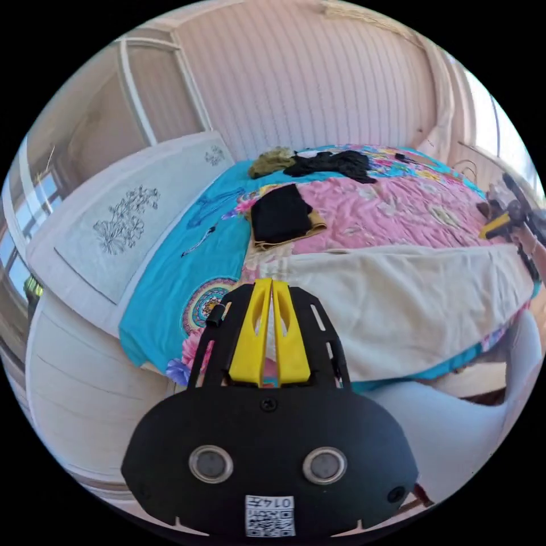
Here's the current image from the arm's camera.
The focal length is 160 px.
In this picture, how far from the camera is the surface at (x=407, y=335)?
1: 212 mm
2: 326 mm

1

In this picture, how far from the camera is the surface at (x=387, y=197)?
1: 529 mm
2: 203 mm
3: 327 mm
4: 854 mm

1

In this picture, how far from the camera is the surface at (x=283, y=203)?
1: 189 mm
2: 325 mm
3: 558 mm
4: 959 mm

3

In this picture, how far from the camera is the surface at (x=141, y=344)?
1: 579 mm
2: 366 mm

2

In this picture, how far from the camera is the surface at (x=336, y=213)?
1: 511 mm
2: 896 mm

1

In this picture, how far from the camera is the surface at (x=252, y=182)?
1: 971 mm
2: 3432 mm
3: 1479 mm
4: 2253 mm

1

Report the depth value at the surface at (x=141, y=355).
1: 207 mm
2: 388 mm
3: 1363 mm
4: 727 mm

2

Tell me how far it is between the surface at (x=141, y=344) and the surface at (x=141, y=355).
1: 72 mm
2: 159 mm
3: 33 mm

1

